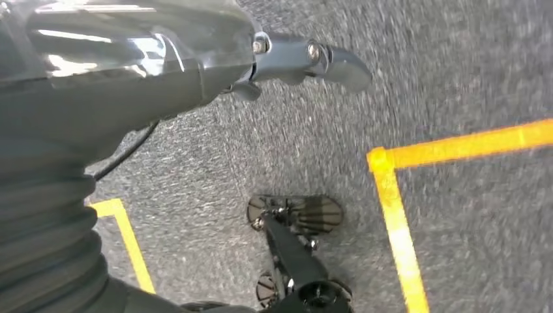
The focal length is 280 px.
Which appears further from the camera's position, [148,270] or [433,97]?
[148,270]

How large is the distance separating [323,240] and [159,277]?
52.0 centimetres

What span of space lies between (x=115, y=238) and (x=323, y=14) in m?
0.85

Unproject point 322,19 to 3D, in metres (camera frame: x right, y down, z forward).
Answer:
(0.095, -0.295, 0.594)

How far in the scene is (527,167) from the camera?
570 millimetres

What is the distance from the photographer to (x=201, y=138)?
71.7 cm

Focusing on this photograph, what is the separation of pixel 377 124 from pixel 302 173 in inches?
8.04

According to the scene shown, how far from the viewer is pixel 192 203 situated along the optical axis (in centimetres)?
76.8

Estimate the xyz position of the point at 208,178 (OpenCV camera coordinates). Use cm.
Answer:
(-18.1, 5.1, 73.9)

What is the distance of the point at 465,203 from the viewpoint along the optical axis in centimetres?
61.6

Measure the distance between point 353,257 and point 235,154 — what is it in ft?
1.29

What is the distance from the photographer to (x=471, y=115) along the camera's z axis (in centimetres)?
57.3

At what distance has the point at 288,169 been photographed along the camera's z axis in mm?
686

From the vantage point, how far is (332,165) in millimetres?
661

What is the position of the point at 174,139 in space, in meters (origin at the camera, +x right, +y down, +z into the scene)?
(-0.270, -0.052, 0.735)

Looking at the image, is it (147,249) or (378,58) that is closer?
(378,58)

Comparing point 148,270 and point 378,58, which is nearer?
point 378,58

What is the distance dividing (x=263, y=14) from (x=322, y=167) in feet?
1.21

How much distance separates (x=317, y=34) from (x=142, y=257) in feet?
2.60

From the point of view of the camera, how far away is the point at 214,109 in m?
0.69

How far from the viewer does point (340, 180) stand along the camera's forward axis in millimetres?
664
